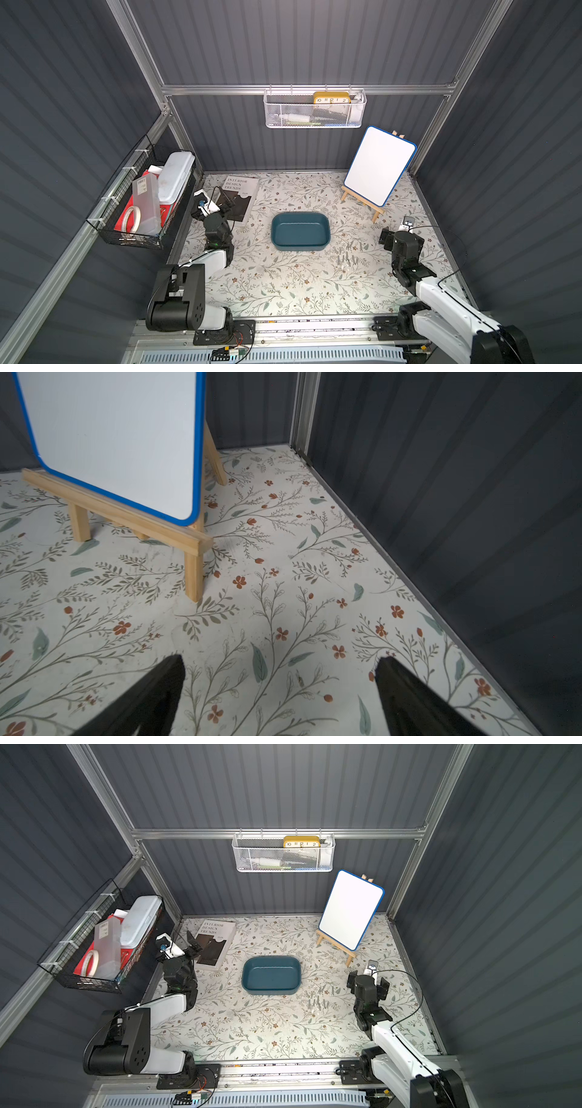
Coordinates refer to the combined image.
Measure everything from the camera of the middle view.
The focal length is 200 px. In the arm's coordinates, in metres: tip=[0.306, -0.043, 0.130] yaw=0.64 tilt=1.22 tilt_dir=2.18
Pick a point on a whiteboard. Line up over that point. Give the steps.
Whiteboard: at (110, 435)
Going straight down, the gripper lands at: (271, 710)
Offset right in the picture ≈ -0.160 m
Offset up in the picture ≈ 0.168 m
Picture right, in the arm's axes = (cos(yaw), sin(yaw)) = (cos(0.64), sin(0.64)) = (0.802, 0.597)
Picture up, in the arm's axes = (-sin(yaw), cos(yaw)) = (-0.597, 0.802)
Move = offset right × picture right + offset up × picture up = -0.160 × (0.802, 0.597) + 0.168 × (-0.597, 0.802) = (-0.229, 0.039) m
Target = tip + move = (0.306, -0.043) + (-0.229, 0.039) = (0.077, -0.004) m
Length of the move = √((-0.229)² + 0.039²) = 0.232 m
Lined up to begin with (within 0.02 m)? 0.232 ≥ 0.02, so no
